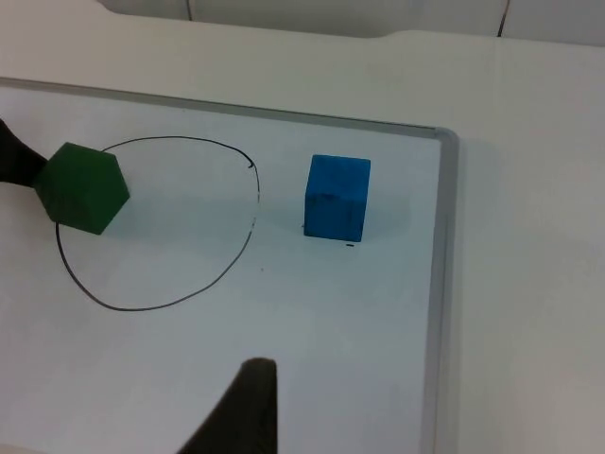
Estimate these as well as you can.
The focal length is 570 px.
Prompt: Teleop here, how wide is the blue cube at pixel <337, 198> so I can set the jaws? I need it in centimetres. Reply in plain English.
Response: The real width of the blue cube at pixel <337, 198> is roughly 4.8 centimetres.

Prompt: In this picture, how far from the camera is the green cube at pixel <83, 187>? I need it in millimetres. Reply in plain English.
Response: In this image, the depth of the green cube at pixel <83, 187> is roughly 458 millimetres.

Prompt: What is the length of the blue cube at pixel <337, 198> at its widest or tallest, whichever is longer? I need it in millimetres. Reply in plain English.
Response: In the real world, the longest dimension of the blue cube at pixel <337, 198> is about 68 millimetres.

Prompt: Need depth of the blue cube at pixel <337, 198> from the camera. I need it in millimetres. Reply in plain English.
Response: The depth of the blue cube at pixel <337, 198> is 447 millimetres.

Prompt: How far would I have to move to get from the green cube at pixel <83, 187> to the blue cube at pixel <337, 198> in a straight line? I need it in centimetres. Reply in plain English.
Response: Going straight from the green cube at pixel <83, 187> to the blue cube at pixel <337, 198> covers 20.0 centimetres.

